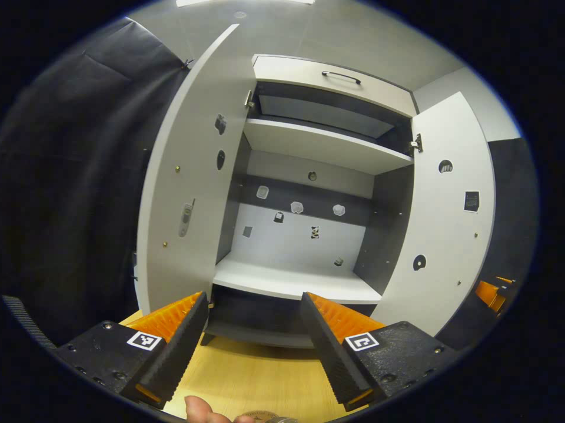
deeper object, point (x=190, y=77) vs point (x=339, y=109) ... point (x=339, y=109)
farther from viewpoint the grey cabinet at (x=312, y=147) vs point (x=300, y=255) ... point (x=300, y=255)
which nearer point (x=301, y=92) vs point (x=391, y=179) ... point (x=301, y=92)
point (x=176, y=289) compared to point (x=399, y=121), nearer ... point (x=176, y=289)
